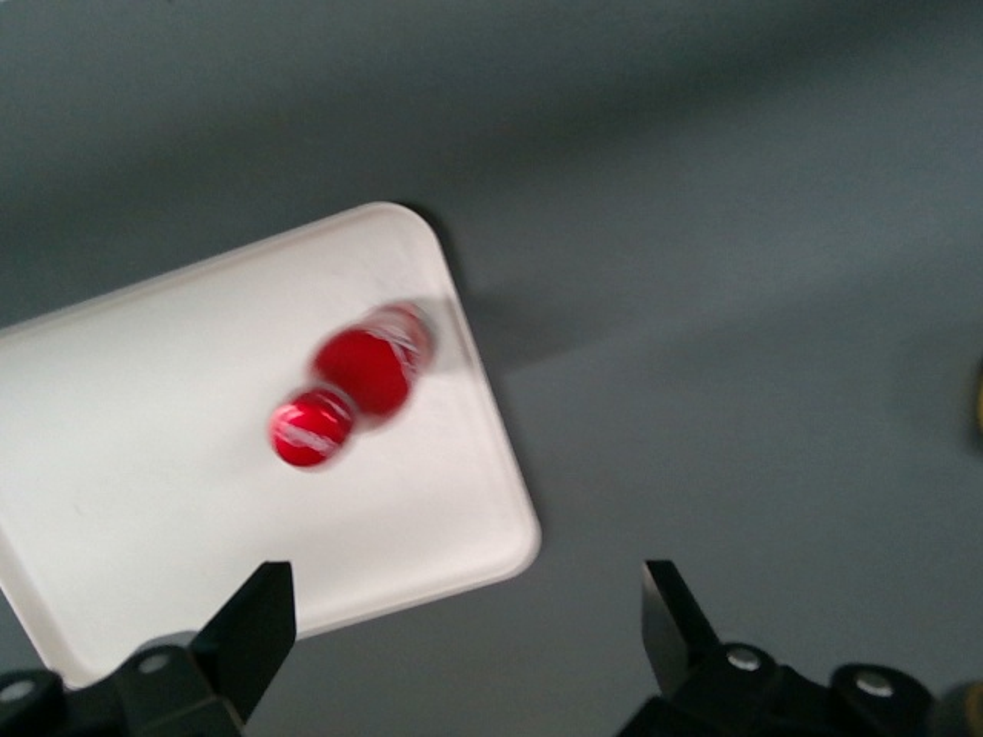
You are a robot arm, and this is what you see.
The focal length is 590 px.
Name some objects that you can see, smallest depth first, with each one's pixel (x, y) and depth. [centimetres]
- red soda bottle: [369, 369]; 25.8 cm
- white plastic tray: [140, 482]; 40.3 cm

